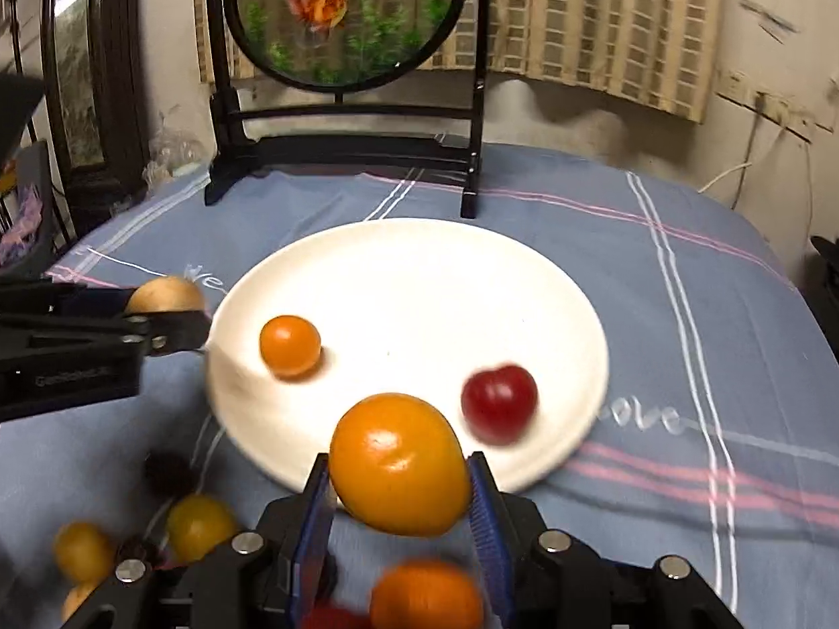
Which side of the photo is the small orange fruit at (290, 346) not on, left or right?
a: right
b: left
a
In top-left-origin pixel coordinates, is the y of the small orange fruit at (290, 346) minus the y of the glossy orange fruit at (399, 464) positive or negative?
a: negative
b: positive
a
